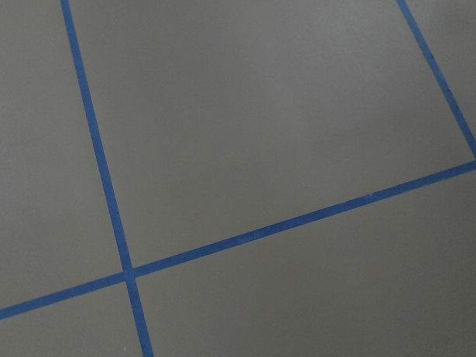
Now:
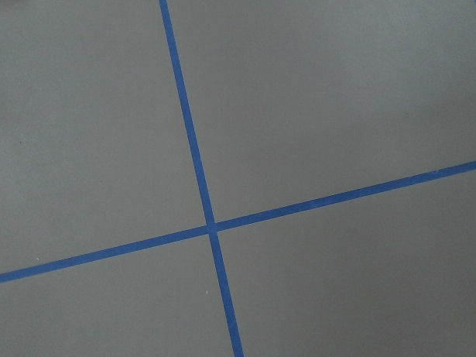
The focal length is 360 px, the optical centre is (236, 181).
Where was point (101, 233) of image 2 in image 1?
[4, 288]
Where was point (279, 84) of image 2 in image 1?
[199, 109]
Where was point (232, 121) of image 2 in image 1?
[149, 153]
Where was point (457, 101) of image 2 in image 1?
[386, 120]
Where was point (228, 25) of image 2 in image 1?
[142, 46]
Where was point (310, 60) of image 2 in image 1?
[232, 81]
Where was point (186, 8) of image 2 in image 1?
[96, 27]
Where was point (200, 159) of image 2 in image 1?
[114, 197]
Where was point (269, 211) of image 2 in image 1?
[192, 250]
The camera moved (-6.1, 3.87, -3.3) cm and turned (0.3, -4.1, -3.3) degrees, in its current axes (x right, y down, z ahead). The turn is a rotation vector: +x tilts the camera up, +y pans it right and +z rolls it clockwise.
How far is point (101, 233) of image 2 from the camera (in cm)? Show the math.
Match in image 1: (4, 288)
Lens distortion: small
Corrected for the turn = (4, 288) rotated by (-0.3, 4.1, 3.3) degrees = (33, 273)
Parallax in x = 33 - 101 = -68 px
Pixels from centre = 33 - 236 = -203 px
Depth = (focal length · move right - pixels from centre · move ahead) / parallax = (360 · (-6.1) - (-203) · (-3.3)) / (-68) = (-2196 - 669.9) / (-68) = -2865.9 / (-68) = 42.1 cm
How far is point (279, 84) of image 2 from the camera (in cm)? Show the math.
Match in image 1: (199, 109)
Lens distortion: small
Corrected for the turn = (199, 109) rotated by (-0.3, 4.1, 3.3) degrees = (229, 110)
Parallax in x = 229 - 279 = -50 px
Pixels from centre = 229 - 236 = -7 px
Depth = (focal length · move right - pixels from centre · move ahead) / parallax = (360 · (-6.1) - (-7) · (-3.3)) / (-50) = (-2196 - 23.1) / (-50) = -2219.1 / (-50) = 44.4 cm
